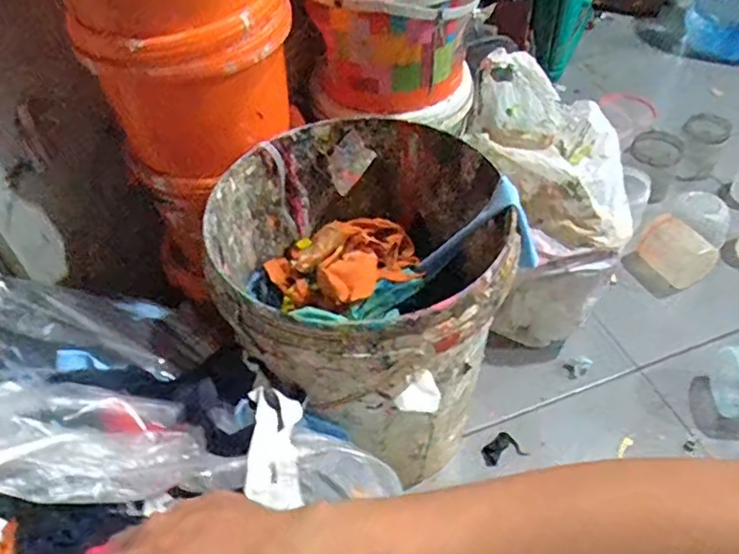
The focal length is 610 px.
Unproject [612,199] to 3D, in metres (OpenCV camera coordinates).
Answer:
(0.321, -0.103, 0.800)

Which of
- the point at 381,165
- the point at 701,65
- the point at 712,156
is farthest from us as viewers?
the point at 701,65

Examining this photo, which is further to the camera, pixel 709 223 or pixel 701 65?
pixel 701 65

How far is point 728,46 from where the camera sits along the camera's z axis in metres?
1.394

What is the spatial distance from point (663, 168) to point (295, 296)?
0.779 metres

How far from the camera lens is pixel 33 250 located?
0.768 meters

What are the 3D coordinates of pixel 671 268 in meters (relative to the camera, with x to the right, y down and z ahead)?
(0.490, -0.013, 0.982)

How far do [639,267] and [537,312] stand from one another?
9.81 inches

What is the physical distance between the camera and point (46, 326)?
0.613 meters

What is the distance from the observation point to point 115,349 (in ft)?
2.037

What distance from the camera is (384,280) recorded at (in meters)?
0.660

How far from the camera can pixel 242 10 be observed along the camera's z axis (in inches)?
22.51

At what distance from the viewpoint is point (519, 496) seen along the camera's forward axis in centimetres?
30.2

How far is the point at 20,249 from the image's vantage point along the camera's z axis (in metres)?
0.755

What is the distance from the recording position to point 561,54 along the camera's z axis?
1367 mm

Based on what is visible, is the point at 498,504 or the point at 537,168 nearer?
the point at 498,504

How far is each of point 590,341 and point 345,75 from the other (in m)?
0.514

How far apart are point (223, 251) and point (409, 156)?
0.240 meters

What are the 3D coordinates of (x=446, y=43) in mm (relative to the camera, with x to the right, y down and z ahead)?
(89, -269, 699)

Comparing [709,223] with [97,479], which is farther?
[709,223]

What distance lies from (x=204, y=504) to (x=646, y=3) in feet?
5.341

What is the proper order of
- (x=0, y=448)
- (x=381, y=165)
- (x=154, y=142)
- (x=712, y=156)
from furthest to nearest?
(x=712, y=156) > (x=381, y=165) > (x=154, y=142) > (x=0, y=448)

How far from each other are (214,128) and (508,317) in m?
0.494
